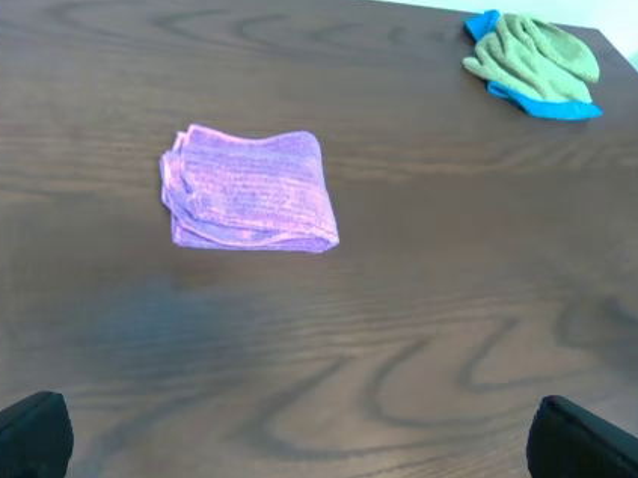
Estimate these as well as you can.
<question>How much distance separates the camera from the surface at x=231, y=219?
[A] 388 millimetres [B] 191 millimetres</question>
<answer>A</answer>
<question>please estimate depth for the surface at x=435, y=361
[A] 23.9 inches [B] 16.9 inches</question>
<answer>B</answer>
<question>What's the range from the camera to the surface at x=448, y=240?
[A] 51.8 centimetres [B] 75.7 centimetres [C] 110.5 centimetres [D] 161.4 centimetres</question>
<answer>A</answer>
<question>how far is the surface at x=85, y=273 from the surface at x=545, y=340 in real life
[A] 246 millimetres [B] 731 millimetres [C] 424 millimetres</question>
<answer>C</answer>
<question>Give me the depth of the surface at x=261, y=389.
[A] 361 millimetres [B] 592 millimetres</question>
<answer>A</answer>
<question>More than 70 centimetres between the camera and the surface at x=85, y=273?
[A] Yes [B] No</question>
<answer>B</answer>
